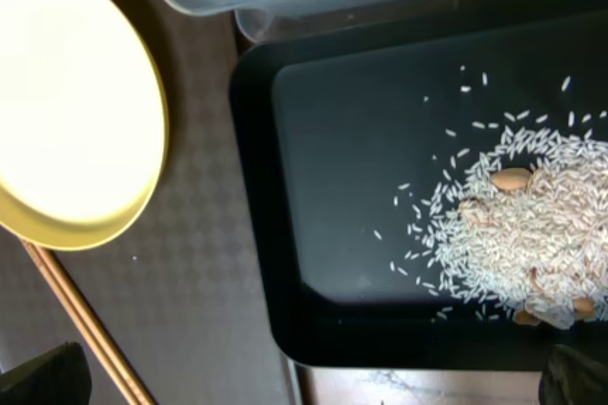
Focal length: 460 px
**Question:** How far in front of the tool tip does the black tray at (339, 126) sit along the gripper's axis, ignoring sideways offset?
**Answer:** 198 millimetres.

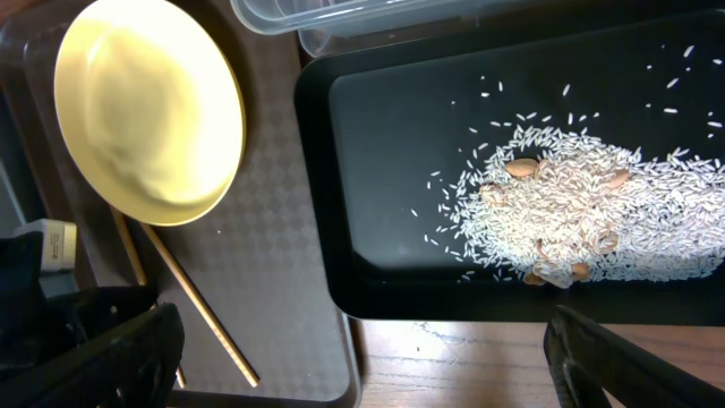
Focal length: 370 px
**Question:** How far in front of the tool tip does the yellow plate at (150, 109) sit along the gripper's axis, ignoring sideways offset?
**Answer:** 248 millimetres.

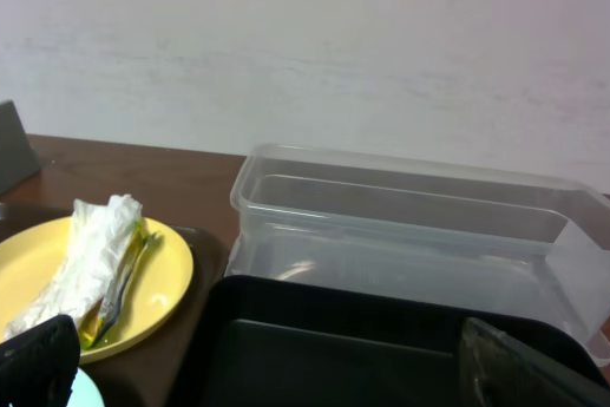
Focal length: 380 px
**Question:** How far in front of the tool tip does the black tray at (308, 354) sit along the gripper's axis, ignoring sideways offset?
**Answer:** 151 millimetres.

